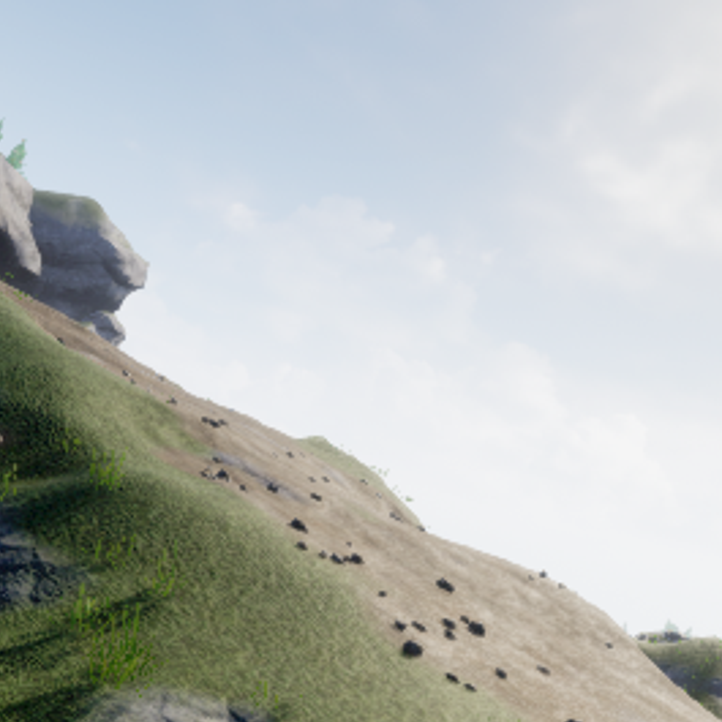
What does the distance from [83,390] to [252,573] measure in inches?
298

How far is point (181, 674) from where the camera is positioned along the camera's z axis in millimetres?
9401

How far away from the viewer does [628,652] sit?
56.8ft

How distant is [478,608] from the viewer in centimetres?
1570

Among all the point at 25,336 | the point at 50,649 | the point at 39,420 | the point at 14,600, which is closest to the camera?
the point at 50,649

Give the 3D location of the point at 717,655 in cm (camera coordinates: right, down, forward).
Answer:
(1335, 1097, 3111)

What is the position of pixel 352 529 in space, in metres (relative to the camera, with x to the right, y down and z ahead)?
(-0.06, 3.41, 17.65)

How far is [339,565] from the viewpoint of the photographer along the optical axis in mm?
14069

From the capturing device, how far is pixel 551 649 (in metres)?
15.3

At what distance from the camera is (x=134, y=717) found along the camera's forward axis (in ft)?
27.5

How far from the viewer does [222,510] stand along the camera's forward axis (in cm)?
1401

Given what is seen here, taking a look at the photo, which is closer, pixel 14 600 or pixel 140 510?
pixel 14 600

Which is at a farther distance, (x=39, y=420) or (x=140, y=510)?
(x=39, y=420)

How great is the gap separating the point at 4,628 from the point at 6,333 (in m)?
11.8

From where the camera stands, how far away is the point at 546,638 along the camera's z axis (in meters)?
15.8

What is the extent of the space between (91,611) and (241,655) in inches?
70.7

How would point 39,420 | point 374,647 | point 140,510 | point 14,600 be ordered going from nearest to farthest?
point 14,600 → point 374,647 → point 140,510 → point 39,420

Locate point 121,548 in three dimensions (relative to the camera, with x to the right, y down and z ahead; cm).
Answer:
(-311, 252, 1208)

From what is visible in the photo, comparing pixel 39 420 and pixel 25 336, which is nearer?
pixel 39 420

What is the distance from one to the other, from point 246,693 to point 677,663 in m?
26.9

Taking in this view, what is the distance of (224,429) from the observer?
2211 centimetres

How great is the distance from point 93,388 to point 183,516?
6.33 m

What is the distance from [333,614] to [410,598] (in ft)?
8.66
